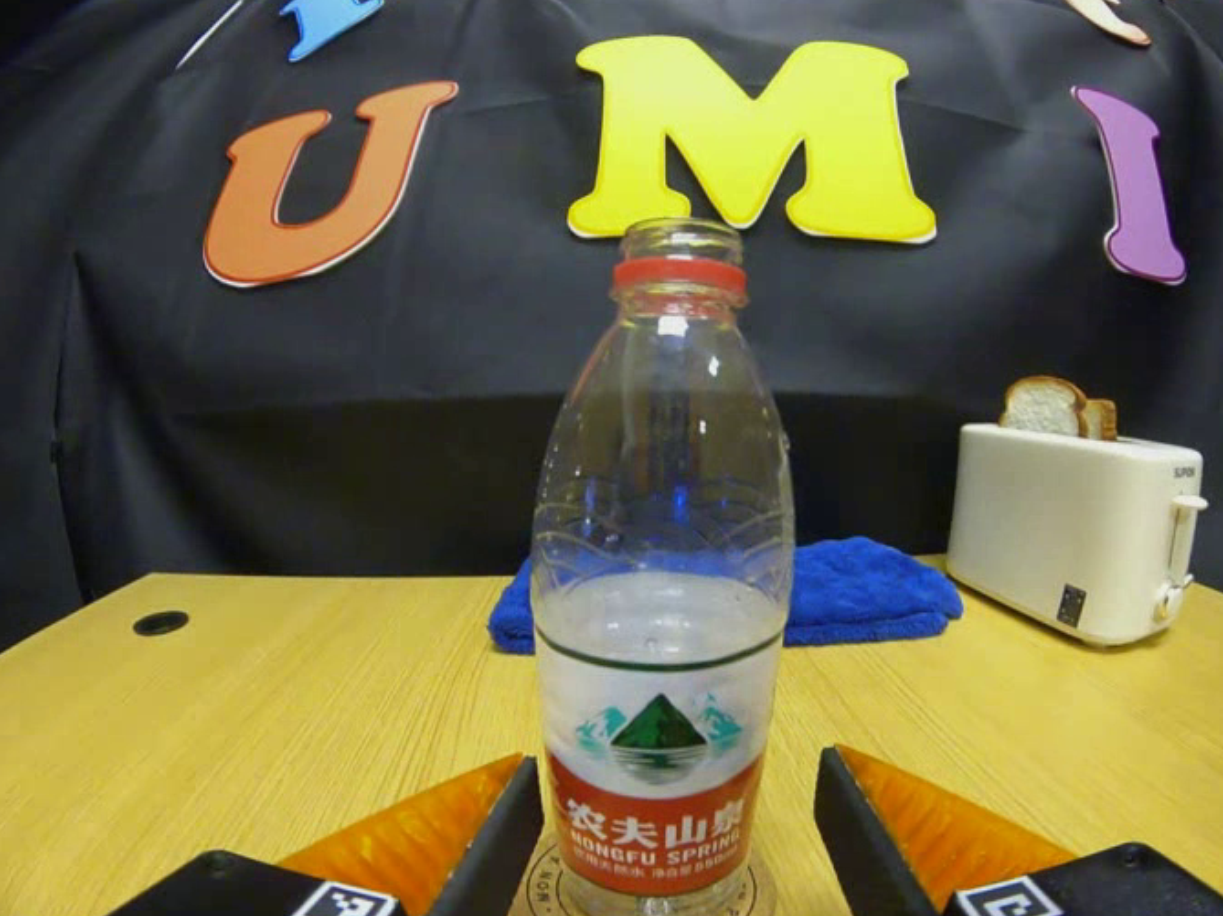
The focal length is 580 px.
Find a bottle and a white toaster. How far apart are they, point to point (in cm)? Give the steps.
Bottle: at (664, 481), depth ≈ 10.5 cm
White toaster: at (1079, 509), depth ≈ 33.1 cm
Difference across the image ≈ 27.0 cm
Depth difference = 33.1 - 10.5 = 22.6 cm
Straight-line distance = sqrt(difference across the image^2 + depth difference^2) = sqrt(27.0^2 + 22.6^2) = 35.2 cm
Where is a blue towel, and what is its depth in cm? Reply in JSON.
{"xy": [867, 595], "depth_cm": 39.8}
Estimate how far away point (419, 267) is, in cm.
43.2
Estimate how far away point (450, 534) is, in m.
0.490
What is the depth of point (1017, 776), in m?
0.206
